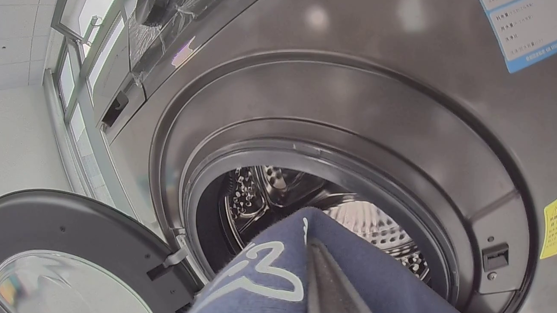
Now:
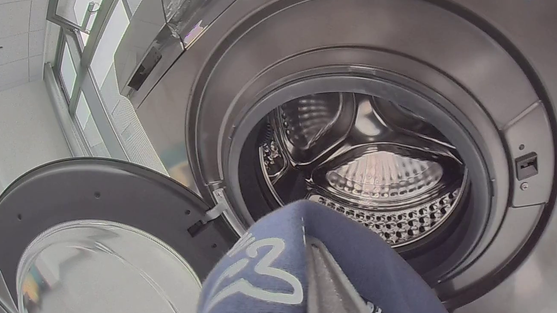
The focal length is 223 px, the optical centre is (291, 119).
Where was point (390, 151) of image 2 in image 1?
[367, 202]
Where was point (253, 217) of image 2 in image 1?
[213, 267]
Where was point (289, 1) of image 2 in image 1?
[237, 65]
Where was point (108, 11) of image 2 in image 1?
[110, 28]
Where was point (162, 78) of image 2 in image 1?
[129, 122]
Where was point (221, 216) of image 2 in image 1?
[183, 261]
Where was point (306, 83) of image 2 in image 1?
[255, 153]
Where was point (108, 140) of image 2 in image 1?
[99, 154]
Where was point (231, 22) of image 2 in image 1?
[185, 80]
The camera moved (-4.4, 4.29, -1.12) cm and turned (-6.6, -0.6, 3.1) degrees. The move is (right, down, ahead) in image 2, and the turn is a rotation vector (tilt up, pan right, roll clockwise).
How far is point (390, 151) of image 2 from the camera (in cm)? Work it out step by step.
Match in image 1: (367, 202)
Lens distortion: too large to triangulate
Estimated depth ≈ 48.2 cm
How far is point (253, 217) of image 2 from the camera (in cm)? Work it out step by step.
Match in image 1: (213, 267)
Lens distortion: too large to triangulate
Estimated depth ≈ 31.6 cm
